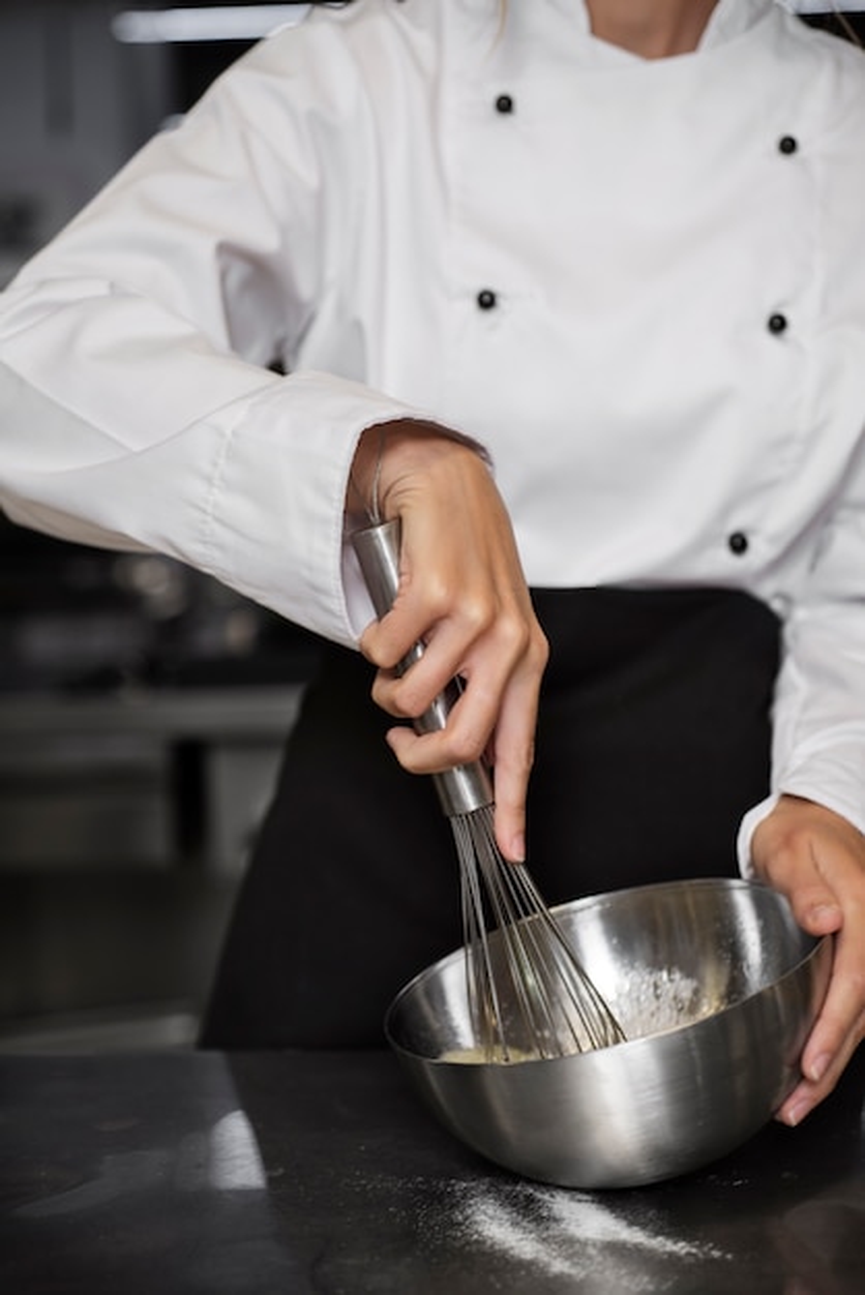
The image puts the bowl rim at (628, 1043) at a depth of 3.5 feet.
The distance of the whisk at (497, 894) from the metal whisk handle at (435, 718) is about 0.3 feet.
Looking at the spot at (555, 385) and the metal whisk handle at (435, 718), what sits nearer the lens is the metal whisk handle at (435, 718).
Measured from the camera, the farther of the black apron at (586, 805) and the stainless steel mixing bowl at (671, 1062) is the black apron.
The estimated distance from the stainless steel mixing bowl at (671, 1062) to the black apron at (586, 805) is 1.3 feet.
